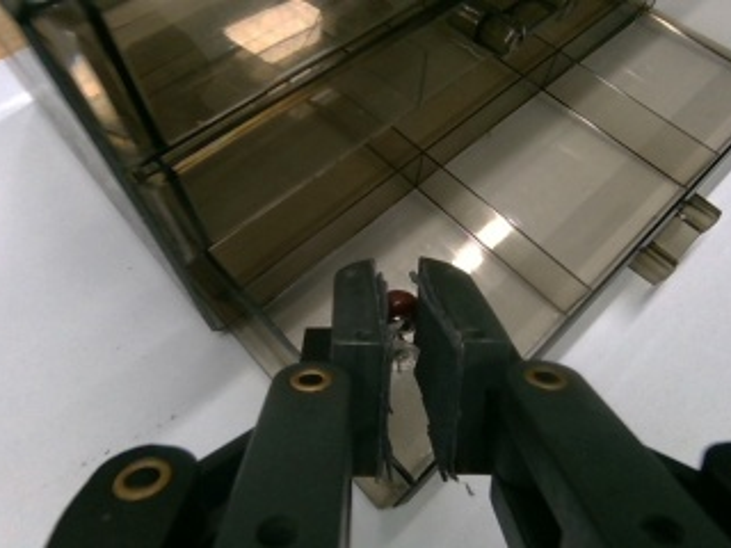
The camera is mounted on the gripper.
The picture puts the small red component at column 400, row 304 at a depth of 0.093 meters.
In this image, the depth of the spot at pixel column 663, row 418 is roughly 0.139 meters.
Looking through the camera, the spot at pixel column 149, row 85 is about 0.077 meters away.
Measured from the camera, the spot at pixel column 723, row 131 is 0.191 meters away.
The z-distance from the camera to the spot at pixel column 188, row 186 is 0.097 meters.
